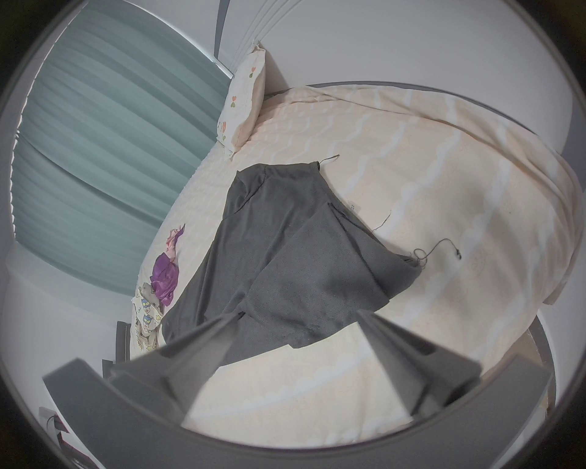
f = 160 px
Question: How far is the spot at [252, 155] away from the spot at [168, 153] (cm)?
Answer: About 130.2 cm.

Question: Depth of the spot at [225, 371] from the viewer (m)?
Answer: About 0.194 m.

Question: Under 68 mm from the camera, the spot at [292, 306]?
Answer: No.

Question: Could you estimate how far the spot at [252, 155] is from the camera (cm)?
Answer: About 43.6 cm.

